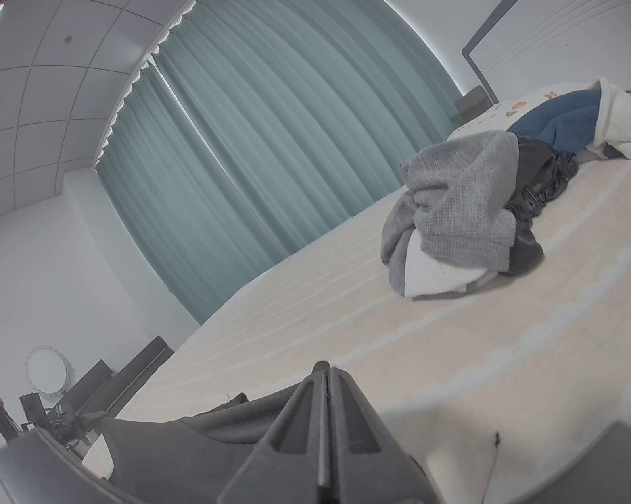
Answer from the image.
- closer: the spot at pixel x=288, y=366 or the spot at pixel x=318, y=175: The spot at pixel x=288, y=366.
- measured distance the spot at pixel x=318, y=175 to the spot at pixel x=462, y=434: 145.6 cm.
- camera range to the spot at pixel x=462, y=434: 7.9 cm.
- sensor-to-spot at pixel x=387, y=145 distance: 124.0 cm.
